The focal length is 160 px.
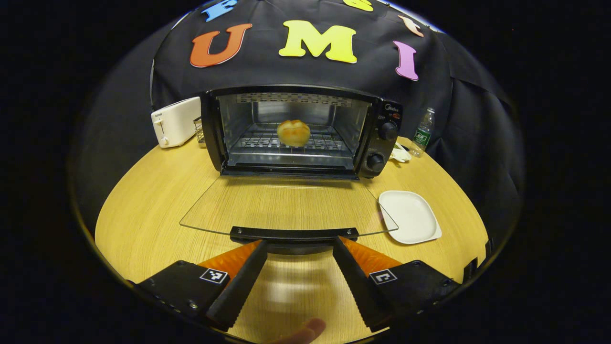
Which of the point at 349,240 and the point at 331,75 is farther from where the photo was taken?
the point at 331,75

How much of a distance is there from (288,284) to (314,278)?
34 mm

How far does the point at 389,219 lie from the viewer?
8.61 inches

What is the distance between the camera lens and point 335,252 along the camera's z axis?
130mm

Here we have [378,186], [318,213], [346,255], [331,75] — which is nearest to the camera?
[346,255]

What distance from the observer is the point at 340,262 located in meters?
0.113

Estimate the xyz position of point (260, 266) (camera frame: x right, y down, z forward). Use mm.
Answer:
(-39, 93, 111)

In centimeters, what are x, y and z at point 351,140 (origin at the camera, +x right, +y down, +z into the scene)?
(9.2, -7.6, 27.5)

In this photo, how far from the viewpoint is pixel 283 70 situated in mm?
451

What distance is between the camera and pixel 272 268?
0.156m

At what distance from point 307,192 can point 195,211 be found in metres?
0.203

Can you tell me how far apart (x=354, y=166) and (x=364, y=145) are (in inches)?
1.99

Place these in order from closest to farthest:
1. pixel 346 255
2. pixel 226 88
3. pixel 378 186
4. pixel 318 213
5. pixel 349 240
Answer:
pixel 346 255
pixel 349 240
pixel 226 88
pixel 318 213
pixel 378 186

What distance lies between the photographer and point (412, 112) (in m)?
0.559

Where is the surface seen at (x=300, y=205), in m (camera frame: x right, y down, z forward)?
(-0.004, 0.055, 0.243)

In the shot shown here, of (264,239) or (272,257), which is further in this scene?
(272,257)

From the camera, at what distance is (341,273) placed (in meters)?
0.154

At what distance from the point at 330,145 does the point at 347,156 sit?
61 millimetres

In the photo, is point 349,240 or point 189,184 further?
point 189,184

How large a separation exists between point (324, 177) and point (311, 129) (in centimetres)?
19.4

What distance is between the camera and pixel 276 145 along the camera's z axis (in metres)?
0.302

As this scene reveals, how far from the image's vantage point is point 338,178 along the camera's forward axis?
278mm

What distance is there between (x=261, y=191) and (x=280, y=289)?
7.28 inches
